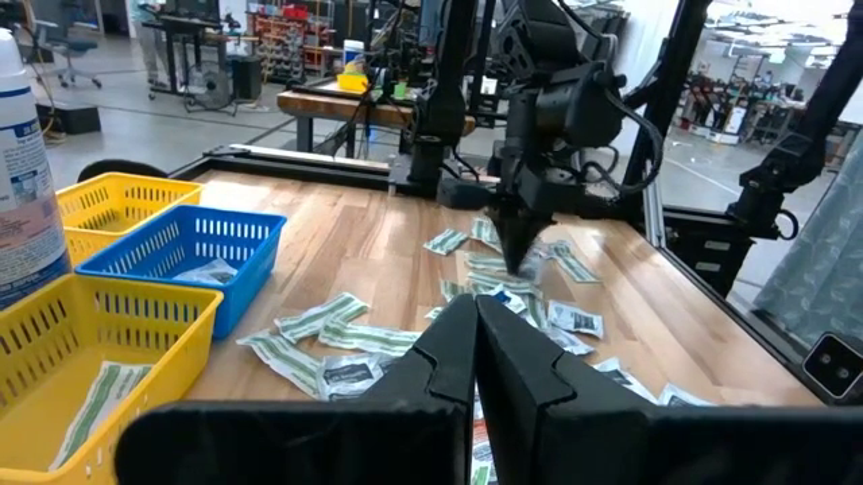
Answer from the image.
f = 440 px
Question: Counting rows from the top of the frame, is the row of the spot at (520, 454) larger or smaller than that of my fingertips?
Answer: The row number is larger for the spot at (520, 454).

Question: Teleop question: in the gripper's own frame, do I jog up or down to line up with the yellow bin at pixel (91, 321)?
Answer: In the end effector's frame, pointing straight at the yellow bin at pixel (91, 321) requires the gripper to move down.

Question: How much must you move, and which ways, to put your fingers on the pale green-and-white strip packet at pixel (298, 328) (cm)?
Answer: You'd move 12.9 cm to the left, 14.0 cm down and 23.4 cm forward.

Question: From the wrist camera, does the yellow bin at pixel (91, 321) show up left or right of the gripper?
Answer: I'd say left.

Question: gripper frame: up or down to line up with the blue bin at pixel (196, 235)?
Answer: For pointing at the blue bin at pixel (196, 235), the required vertical shift in the tool frame is down.

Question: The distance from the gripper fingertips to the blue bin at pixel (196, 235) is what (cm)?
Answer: roughly 42.9 cm

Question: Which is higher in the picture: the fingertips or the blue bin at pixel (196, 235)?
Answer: In the picture, the blue bin at pixel (196, 235) appears higher than the fingertips.

